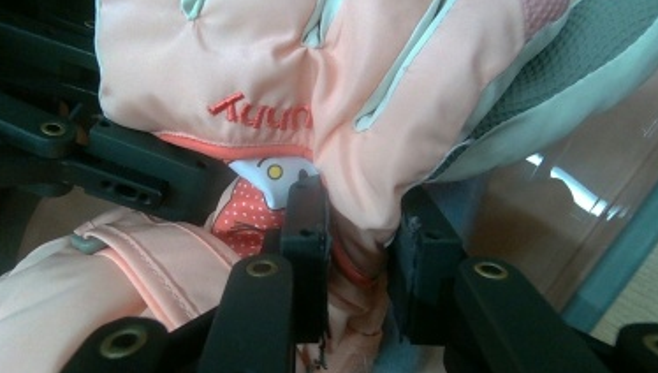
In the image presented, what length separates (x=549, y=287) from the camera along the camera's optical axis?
143mm

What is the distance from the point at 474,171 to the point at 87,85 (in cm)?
12.6

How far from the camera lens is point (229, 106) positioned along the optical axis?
0.299 feet

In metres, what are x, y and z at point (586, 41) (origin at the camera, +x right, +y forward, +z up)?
(0.054, 0.082, 0.030)

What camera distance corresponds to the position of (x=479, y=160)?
90 mm

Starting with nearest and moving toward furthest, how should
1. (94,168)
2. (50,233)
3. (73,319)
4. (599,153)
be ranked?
(73,319) < (94,168) < (599,153) < (50,233)

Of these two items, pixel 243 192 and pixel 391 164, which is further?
pixel 243 192

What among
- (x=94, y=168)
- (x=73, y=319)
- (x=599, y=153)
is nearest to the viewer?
(x=73, y=319)

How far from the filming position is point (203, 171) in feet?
0.28

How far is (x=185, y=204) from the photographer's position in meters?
0.09

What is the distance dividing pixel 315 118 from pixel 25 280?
0.244 ft

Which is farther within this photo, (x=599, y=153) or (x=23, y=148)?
(x=599, y=153)

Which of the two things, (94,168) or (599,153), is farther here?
(599,153)

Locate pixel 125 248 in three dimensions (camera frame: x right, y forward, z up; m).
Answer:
(-0.046, 0.085, -0.014)

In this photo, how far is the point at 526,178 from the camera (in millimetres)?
159

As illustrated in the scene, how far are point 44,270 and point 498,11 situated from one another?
11.1cm

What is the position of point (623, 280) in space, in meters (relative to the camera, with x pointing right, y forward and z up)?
(0.102, 0.135, -0.033)

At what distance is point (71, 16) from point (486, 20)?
0.14 meters

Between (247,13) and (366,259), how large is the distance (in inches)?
2.35

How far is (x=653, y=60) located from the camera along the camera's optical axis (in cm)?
7.8

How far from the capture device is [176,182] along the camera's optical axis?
87 mm

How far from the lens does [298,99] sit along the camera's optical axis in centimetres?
8.4

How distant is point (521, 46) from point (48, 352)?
110 mm
